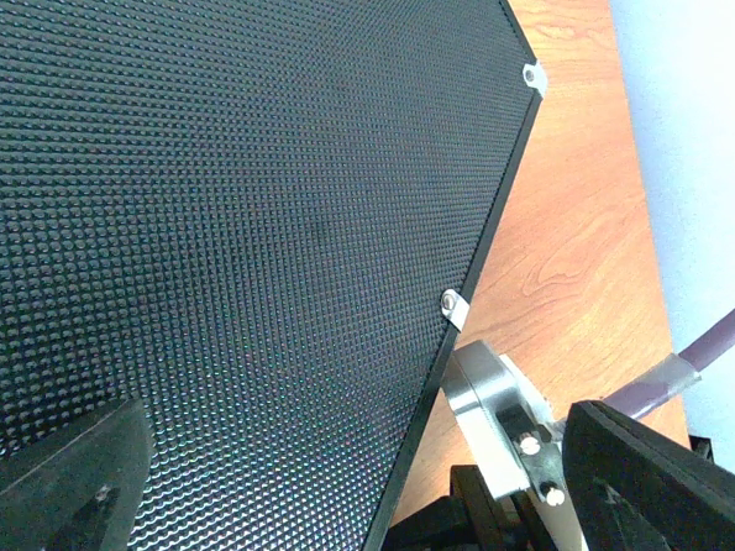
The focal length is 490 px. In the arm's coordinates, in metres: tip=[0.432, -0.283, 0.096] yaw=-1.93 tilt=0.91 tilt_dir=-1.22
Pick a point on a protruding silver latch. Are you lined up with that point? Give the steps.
Protruding silver latch: at (456, 309)
Going straight down, the gripper lands at: (250, 403)
Gap right in the image ≈ 0.082 m
Gap up in the image ≈ 0.024 m
Image right, in the arm's axes = (cos(yaw), sin(yaw)) = (cos(-1.93), sin(-1.93)) = (-0.352, -0.936)
Image up, in the arm's axes = (-sin(yaw), cos(yaw)) = (0.936, -0.352)
Move = gap right × image right + gap up × image up = 0.082 × (-0.352, -0.936) + 0.024 × (0.936, -0.352) = (-0.006, -0.085) m
Target = tip + move = (0.432, -0.283) + (-0.006, -0.085) = (0.426, -0.368) m
Length of the move = √((-0.006)² + (-0.085)²) = 0.085 m
Lined up (within 0.02 m)? 0.085 ≥ 0.02, so no
